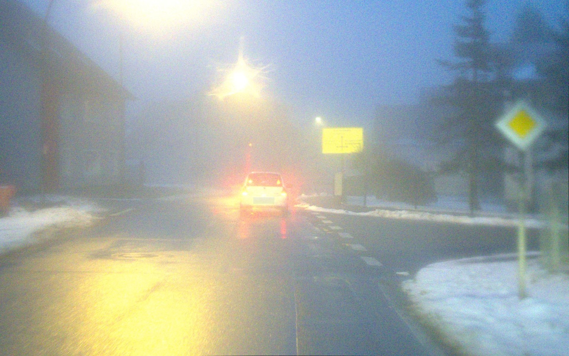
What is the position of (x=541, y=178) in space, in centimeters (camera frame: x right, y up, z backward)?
(1081, -16, -4243)

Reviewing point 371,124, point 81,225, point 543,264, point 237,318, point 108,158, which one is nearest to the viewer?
point 237,318

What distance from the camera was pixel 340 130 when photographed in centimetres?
6827

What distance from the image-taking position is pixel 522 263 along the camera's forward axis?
16344 millimetres

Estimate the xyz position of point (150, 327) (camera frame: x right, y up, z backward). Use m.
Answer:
(-1.25, -1.44, -9.64)

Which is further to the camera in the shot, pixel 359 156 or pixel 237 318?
pixel 359 156

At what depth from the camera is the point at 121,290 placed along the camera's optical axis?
490 inches

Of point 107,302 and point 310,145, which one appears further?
point 310,145

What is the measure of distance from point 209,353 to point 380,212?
26.5 m

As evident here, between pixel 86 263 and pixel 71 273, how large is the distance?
5.94 ft

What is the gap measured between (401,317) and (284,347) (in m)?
2.25

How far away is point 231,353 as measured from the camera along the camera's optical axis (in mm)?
8269

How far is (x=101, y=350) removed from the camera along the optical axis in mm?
8536

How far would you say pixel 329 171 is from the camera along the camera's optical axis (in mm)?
68302

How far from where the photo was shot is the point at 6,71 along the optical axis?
47542 mm

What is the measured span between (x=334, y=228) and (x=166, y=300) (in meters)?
57.0

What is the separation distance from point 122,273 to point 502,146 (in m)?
6.03

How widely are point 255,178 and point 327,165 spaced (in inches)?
1409

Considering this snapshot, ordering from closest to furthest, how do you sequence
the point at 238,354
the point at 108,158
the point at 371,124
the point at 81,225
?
the point at 238,354
the point at 81,225
the point at 108,158
the point at 371,124

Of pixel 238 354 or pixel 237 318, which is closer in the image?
pixel 238 354

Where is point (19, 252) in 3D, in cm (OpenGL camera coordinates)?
(-465, -137, -1797)

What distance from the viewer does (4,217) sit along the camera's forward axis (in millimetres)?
25999

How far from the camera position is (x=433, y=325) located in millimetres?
9968
